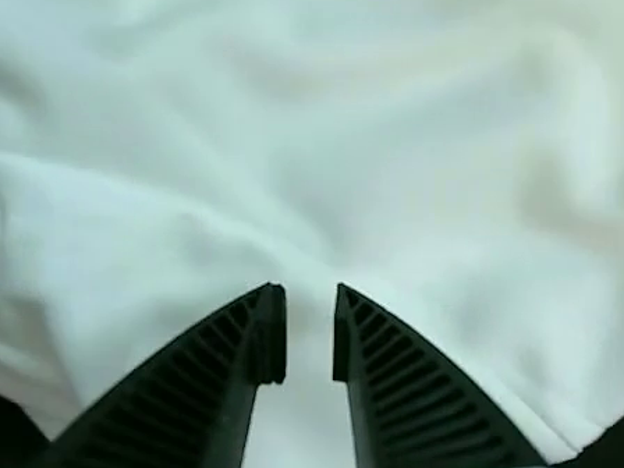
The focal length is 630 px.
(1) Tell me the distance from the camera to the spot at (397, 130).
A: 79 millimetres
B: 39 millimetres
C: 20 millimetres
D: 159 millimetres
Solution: D
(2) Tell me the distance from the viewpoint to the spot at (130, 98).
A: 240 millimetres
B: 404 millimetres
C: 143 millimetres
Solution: C
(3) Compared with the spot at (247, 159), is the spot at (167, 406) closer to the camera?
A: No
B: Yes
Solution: B
